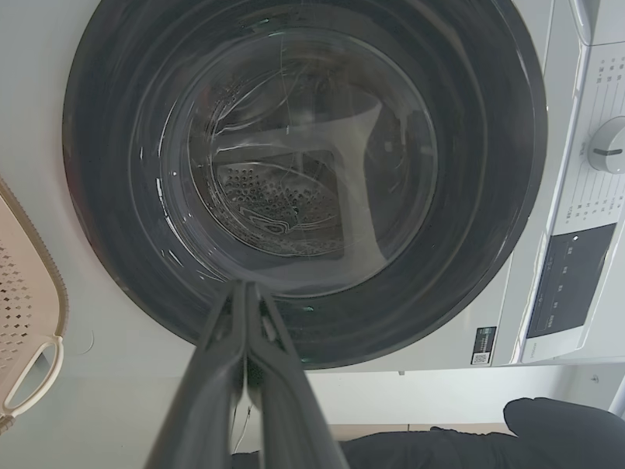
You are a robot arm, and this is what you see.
For this image, determine the depth of the point at column 231, row 72.
37.6 centimetres
Distance, the point at column 186, row 123 to the point at column 439, row 344?
40.1 centimetres
Quick one: depth of the point at column 5, row 359?
38.0 centimetres
